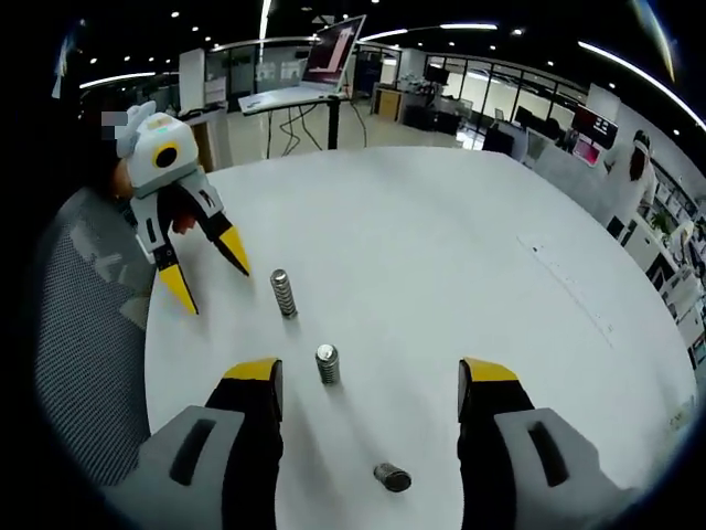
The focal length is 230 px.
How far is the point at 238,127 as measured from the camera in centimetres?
309.7

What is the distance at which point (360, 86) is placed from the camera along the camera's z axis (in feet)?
14.217

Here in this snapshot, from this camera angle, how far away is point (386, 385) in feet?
0.587

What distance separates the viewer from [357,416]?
15.7cm

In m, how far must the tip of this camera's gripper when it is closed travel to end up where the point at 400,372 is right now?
0.078

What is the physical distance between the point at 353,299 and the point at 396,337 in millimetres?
60

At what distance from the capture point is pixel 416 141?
3.246 meters

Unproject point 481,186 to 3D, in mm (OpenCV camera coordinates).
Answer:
(300, -190, 512)

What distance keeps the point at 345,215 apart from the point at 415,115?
4818 millimetres

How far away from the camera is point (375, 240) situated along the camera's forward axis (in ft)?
1.041

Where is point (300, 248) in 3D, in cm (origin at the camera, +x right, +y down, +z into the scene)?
(-7.9, -1.6, 29.4)

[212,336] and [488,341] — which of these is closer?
[212,336]

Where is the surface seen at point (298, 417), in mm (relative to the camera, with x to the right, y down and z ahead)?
(-51, 124, 151)

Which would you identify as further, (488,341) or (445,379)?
(488,341)

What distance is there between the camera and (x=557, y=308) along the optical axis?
24.8 cm

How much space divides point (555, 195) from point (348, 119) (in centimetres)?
399.2

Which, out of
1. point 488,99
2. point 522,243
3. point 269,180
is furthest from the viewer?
point 488,99

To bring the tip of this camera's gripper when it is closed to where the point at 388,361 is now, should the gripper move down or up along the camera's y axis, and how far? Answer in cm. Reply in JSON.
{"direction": "down", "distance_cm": 2.8}

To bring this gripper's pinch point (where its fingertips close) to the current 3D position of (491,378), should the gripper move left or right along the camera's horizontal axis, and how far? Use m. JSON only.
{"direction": "right", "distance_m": 0.054}

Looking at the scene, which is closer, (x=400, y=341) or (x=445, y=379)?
(x=445, y=379)

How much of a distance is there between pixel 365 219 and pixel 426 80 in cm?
484.1

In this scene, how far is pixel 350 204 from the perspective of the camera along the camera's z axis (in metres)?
0.380

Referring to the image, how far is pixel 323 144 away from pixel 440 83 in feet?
9.980

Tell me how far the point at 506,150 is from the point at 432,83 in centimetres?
195.8

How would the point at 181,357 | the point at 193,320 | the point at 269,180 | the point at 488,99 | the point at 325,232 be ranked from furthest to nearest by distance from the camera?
1. the point at 488,99
2. the point at 269,180
3. the point at 325,232
4. the point at 193,320
5. the point at 181,357

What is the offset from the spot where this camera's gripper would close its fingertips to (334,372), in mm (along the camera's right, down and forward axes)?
(-25, 23, 38)

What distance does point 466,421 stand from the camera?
75 mm
